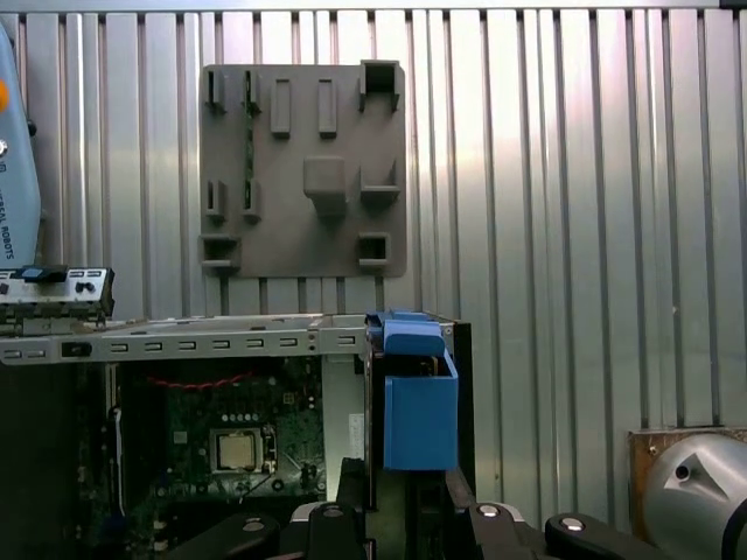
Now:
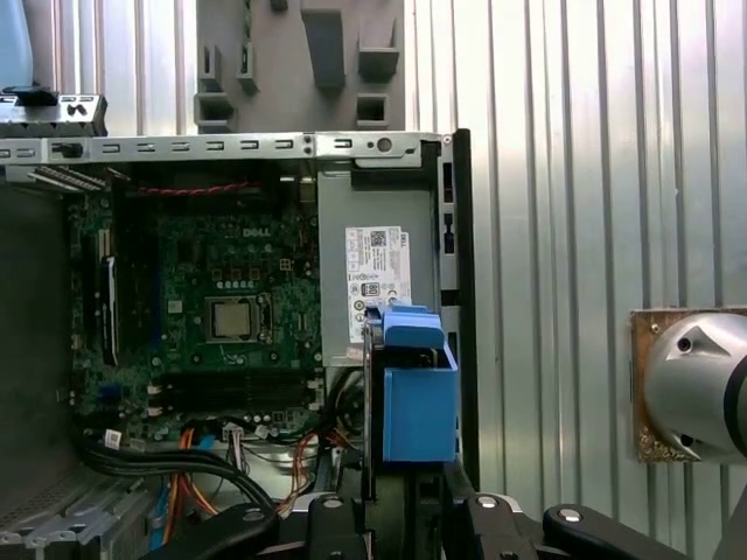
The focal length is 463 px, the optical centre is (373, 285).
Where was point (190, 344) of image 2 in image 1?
[196, 475]
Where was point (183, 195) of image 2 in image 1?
[190, 381]
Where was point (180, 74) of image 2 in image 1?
[184, 205]
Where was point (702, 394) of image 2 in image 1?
[699, 533]
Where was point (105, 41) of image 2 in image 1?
[110, 171]
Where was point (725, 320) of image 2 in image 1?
[723, 448]
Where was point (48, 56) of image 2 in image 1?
[54, 187]
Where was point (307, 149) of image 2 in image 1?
[311, 347]
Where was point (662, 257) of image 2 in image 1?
[660, 377]
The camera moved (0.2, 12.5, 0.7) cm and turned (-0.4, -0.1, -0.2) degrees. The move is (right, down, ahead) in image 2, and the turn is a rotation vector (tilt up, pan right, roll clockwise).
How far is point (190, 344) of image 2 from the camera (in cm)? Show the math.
Same point in image 1: (196, 475)
Lens distortion: small
Corrected for the turn = (196, 475) rotated by (0.4, 0.1, 0.2) degrees = (197, 470)
Disparity in y = 470 − 344 = 126 px
Pixels from centre = 470 − 285 = 185 px
Depth = (focal length × move down − pixels from centre × move ahead) / disparity = (463 × 12.5 − 185 × 0.7) / 126 = (5787.5 − 129.5) / 126 = 5658 / 126 = 44.9 cm
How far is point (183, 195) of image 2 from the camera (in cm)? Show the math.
Same point in image 1: (190, 381)
Lens distortion: small
Corrected for the turn = (190, 381) rotated by (0.4, 0.1, 0.2) degrees = (191, 377)
Disparity in y = 377 − 195 = 182 px
Pixels from centre = 377 − 285 = 92 px
Depth = (focal length × move down − pixels from centre × move ahead) / disparity = (463 × 12.5 − 92 × 0.7) / 182 = (5787.5 − 64.4) / 182 = 5723.1 / 182 = 31.4 cm
